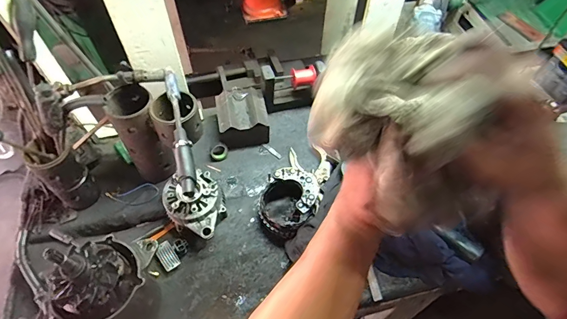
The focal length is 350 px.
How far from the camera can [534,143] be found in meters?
0.248

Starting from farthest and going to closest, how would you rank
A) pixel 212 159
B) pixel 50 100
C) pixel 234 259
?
pixel 212 159
pixel 234 259
pixel 50 100

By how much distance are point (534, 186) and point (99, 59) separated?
2220mm

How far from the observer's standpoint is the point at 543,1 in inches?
47.80

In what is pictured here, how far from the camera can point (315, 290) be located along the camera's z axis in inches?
12.61

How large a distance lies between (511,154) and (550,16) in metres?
1.409

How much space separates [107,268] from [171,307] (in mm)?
221

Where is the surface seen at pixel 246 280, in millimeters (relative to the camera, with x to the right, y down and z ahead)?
(-78, 251, 719)

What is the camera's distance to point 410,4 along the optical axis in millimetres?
1261

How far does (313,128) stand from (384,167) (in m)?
0.058

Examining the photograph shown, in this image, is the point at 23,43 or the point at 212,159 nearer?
the point at 23,43

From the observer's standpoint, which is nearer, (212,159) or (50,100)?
(50,100)

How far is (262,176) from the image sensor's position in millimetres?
853

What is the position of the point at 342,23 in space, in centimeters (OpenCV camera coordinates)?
(23.2, -53.1, 135.7)

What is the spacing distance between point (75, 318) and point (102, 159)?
0.420m

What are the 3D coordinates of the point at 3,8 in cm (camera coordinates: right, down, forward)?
(-45.3, -24.4, 56.1)

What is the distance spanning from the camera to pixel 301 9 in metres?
2.715

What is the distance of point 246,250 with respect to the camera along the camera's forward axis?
752mm

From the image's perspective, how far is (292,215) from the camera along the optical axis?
692mm

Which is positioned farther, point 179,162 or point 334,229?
point 179,162

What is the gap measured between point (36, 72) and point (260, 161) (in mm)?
499

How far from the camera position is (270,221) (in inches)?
28.17

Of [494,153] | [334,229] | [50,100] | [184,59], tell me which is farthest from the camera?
[184,59]
